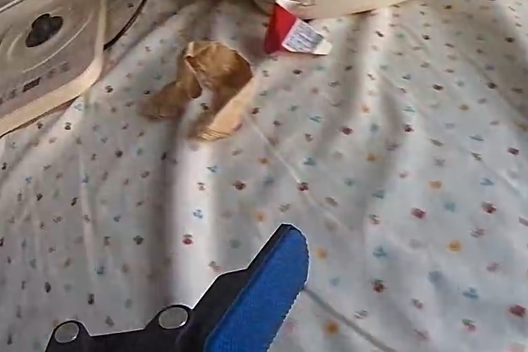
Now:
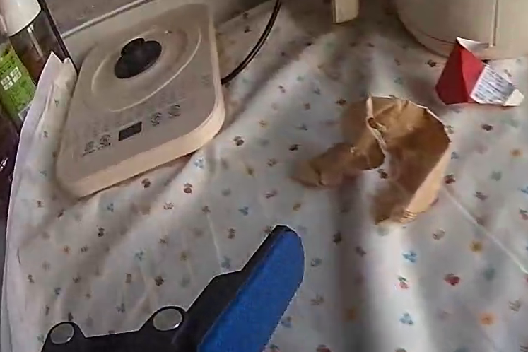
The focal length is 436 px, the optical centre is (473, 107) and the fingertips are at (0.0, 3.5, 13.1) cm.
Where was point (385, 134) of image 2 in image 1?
[205, 72]
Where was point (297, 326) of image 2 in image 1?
[123, 222]
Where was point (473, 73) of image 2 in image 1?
[286, 27]
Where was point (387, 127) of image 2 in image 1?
[206, 66]
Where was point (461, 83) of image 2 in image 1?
[275, 35]
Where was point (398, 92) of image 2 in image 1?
[232, 47]
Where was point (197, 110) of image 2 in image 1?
[81, 65]
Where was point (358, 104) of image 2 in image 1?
[184, 48]
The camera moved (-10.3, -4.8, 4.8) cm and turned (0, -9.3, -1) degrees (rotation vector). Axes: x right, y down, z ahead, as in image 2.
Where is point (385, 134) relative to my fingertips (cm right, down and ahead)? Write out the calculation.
In image 1: (205, 72)
Lens distortion: too large to triangulate
Depth ~ 28.2 cm
Right of the camera = (x - centre x) * depth / focal length = (385 - 473) * 28.2 / 436 = -5.7 cm
Down from the camera = (y - centre y) * depth / focal length = (134 - 107) * 28.2 / 436 = 1.7 cm
Offset = (right, down, depth) - fingertips = (-5.7, 1.7, 28.2) - (0.0, 3.5, 13.1) = (-5.7, -1.8, 15.1) cm
If I closed now, would that point be between the fingertips? no
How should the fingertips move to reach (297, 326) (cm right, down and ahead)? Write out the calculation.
In image 1: (123, 222)
Lens distortion: large, but it mostly cancels out here
With the camera's turn undone = (123, 222) rotated by (0, 9.3, 1) degrees = (225, 205)
Disparity in y = 205 - 326 = -121 px
Pixels from centre = 205 - 107 = 98 px
Depth = (focal length * move down - pixels from centre * move ahead) / disparity = (436 * (-4.8) - 98 * 4.8) / (-121) = (-2092.8 - 470.4) / (-121) = -2563.2 / (-121) = 21.2 cm
Right of the camera ~ -10.1 cm
Down from the camera ~ 12.6 cm
Offset = (right, down, depth) - fingertips = (-10.1, 12.6, 21.2) - (0.0, 3.5, 13.1) = (-10.1, 9.1, 8.1) cm
If I closed now, would that point be between the fingertips? no
